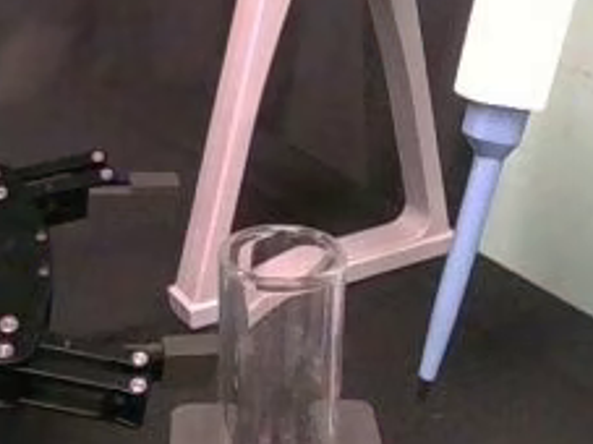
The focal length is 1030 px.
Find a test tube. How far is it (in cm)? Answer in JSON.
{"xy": [304, 325], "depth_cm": 13.9}
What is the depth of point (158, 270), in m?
0.565
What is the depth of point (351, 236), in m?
0.582
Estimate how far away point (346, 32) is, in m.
0.898
